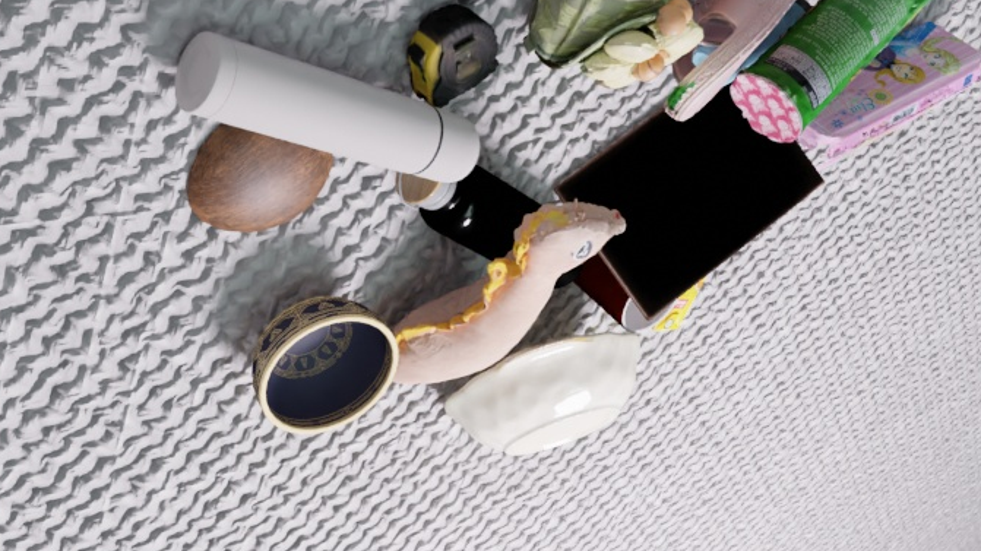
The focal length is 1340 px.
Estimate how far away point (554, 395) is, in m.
1.183
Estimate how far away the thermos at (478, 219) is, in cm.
106.7
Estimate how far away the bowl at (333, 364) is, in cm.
103.2
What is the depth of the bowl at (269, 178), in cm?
93.0
